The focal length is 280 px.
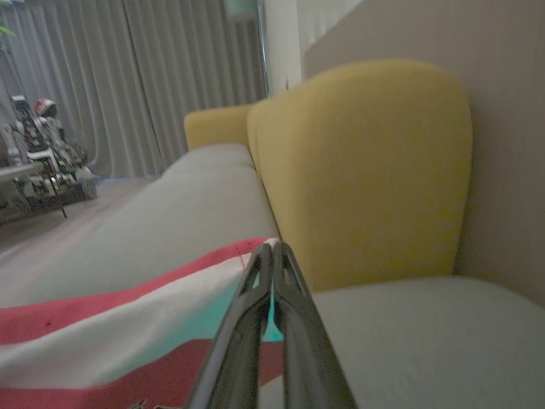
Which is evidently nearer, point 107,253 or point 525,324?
point 525,324

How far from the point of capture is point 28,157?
2438 mm

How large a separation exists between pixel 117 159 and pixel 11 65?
1.526 metres

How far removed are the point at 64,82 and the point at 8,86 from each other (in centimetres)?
65.1

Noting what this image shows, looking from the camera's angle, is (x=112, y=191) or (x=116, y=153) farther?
(x=116, y=153)

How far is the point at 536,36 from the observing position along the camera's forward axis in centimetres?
39.3

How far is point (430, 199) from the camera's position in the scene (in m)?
0.481

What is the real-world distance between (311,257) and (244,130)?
2399mm

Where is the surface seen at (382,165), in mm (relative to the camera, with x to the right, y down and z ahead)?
(176, -62, 455)

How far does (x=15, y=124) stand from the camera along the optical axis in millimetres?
2365

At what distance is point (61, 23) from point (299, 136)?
4.069 metres

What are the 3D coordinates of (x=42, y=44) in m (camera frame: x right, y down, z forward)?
(-2.626, -1.834, 3.195)

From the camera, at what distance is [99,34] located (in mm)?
3237

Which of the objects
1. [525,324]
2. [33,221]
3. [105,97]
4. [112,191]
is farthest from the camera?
[105,97]

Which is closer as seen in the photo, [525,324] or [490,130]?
[525,324]

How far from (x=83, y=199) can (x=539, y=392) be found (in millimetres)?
3278

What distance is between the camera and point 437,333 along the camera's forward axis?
0.305m

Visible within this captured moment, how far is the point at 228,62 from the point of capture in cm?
348.7

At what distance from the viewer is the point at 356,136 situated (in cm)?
44.4

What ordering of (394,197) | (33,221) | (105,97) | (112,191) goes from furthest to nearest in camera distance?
(105,97), (112,191), (33,221), (394,197)

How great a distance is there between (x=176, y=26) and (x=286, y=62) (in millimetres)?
1943

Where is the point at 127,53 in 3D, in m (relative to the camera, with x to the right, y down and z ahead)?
(-1.686, -1.751, 3.327)

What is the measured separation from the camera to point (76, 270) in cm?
59.4
